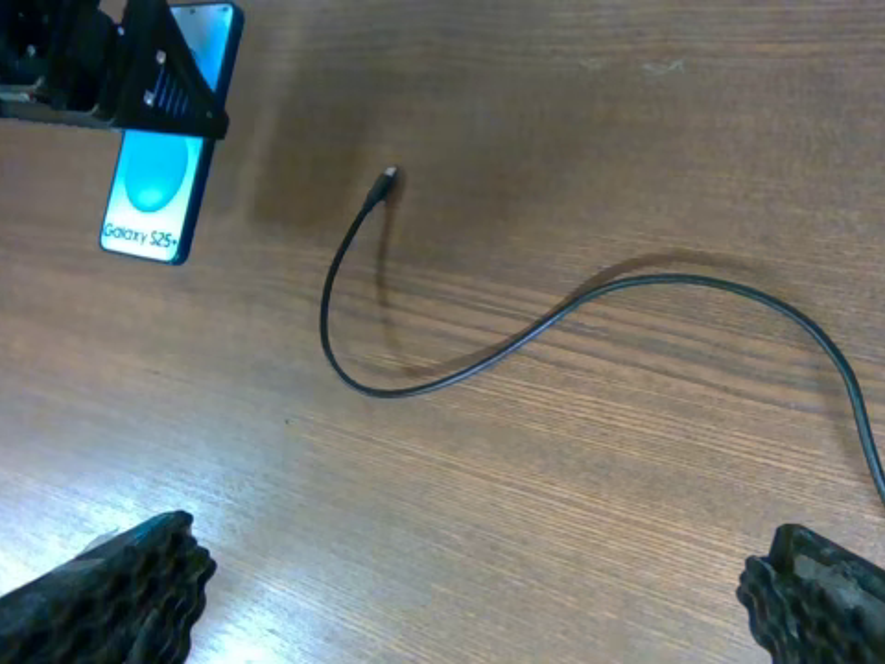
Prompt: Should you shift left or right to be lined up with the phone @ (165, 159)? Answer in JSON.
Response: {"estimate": "left"}

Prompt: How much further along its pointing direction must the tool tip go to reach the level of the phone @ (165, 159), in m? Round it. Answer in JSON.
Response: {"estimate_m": 0.29}

